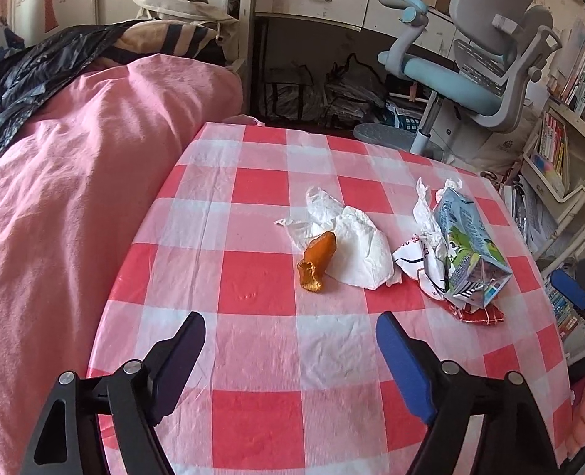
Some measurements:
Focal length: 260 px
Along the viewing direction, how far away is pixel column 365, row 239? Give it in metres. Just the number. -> 0.214
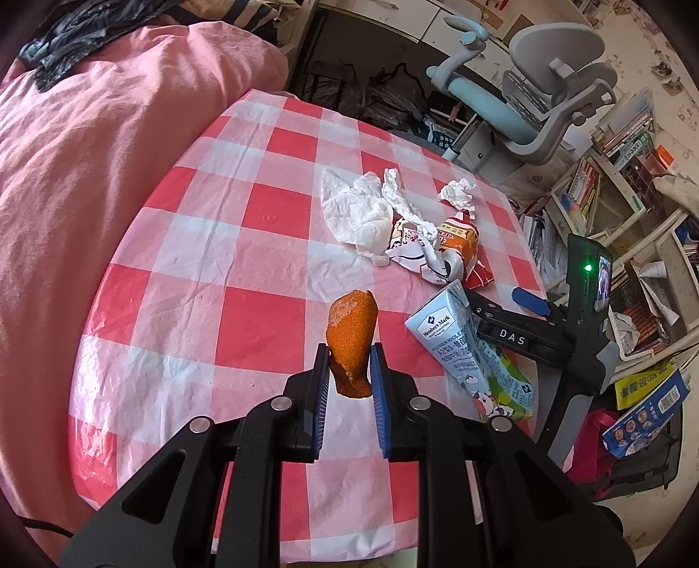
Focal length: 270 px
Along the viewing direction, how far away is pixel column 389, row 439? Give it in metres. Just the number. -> 0.066
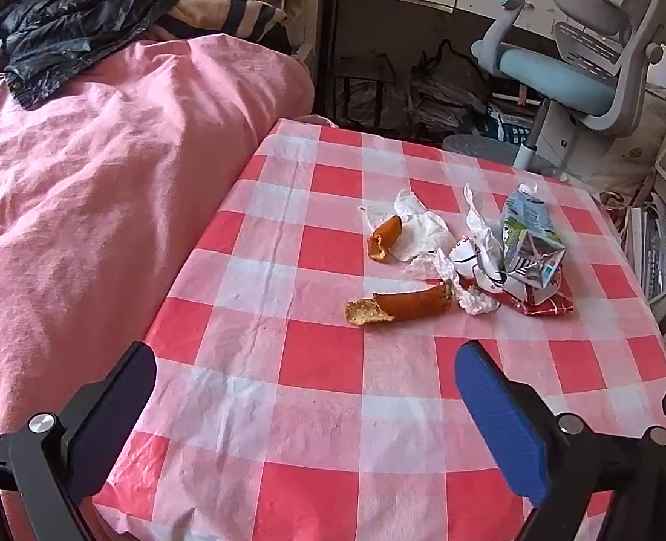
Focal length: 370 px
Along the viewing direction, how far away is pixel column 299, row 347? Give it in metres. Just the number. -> 0.256
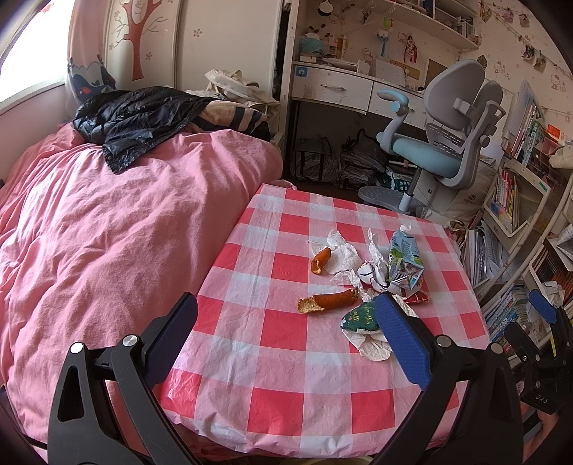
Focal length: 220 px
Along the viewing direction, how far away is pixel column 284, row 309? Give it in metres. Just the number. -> 0.281
